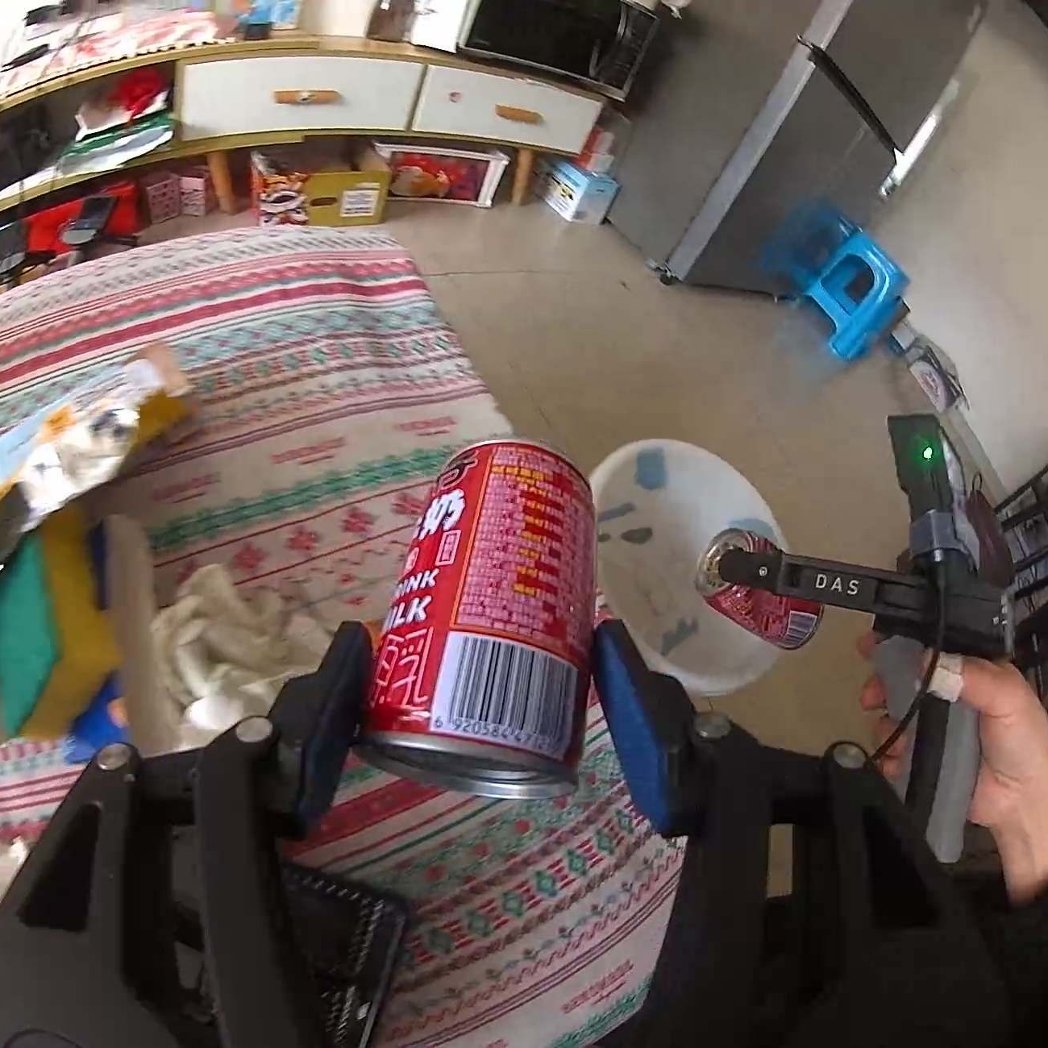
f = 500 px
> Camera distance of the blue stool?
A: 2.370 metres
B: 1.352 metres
B: 1.352 metres
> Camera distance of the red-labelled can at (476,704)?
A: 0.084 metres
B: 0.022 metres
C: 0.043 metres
A: 0.084 metres
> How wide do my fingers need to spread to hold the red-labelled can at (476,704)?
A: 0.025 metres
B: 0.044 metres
B: 0.044 metres
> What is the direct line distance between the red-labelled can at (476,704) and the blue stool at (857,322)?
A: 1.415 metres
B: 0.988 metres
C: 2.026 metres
C: 2.026 metres
